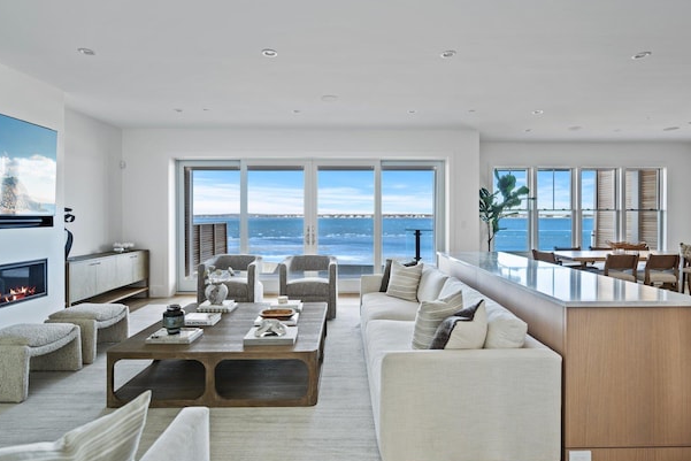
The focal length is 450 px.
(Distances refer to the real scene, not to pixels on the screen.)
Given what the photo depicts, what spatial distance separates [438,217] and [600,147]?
3387 mm

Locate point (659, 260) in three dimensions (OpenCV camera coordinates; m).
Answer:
(4.02, 0.38, 5.68)

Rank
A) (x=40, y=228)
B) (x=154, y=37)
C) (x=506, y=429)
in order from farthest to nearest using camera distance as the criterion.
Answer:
(x=40, y=228)
(x=154, y=37)
(x=506, y=429)

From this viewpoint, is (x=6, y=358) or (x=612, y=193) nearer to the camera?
(x=6, y=358)

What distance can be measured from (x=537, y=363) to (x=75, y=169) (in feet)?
20.1

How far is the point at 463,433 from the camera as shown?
2.20 meters

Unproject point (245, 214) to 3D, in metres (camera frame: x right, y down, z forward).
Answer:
(-1.68, -0.27, 7.54)

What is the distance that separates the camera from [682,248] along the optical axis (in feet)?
18.0

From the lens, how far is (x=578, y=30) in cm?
336

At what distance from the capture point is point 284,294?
5.56m

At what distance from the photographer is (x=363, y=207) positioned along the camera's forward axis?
7557 mm

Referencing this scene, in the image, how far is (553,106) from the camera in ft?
18.4

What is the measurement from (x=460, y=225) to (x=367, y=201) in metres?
1.58

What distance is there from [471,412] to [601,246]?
7.45 metres

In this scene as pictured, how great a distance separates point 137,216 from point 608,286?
6577 millimetres

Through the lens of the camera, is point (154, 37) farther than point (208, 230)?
No

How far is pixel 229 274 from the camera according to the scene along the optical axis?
18.9 ft

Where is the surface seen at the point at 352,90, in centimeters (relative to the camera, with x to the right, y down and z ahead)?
(8, -155, 495)

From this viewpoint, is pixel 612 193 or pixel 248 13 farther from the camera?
pixel 612 193

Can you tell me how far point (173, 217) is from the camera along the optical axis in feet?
23.8

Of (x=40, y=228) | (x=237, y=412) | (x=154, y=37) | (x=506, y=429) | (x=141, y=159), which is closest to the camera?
(x=506, y=429)

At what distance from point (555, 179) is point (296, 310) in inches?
247

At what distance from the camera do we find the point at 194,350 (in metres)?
2.97
